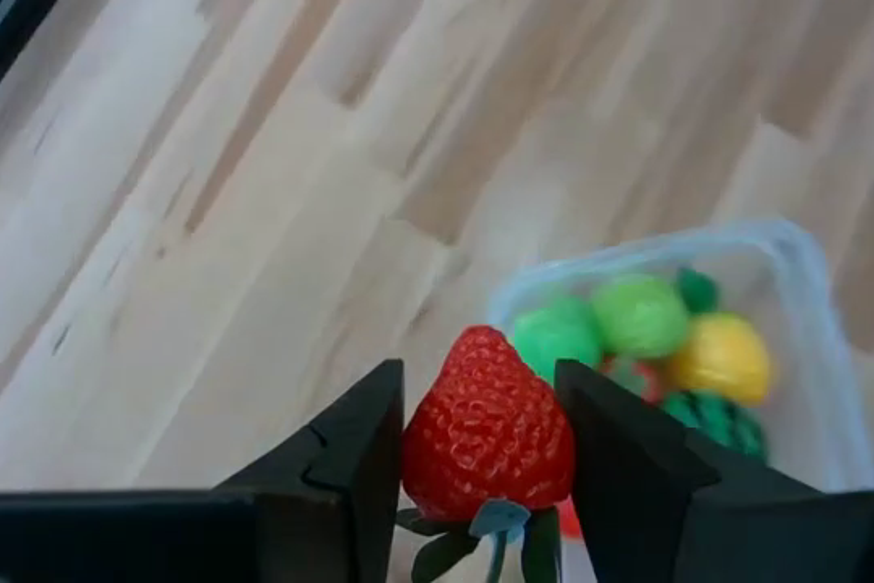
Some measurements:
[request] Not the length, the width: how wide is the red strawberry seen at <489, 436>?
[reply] 2.8 cm
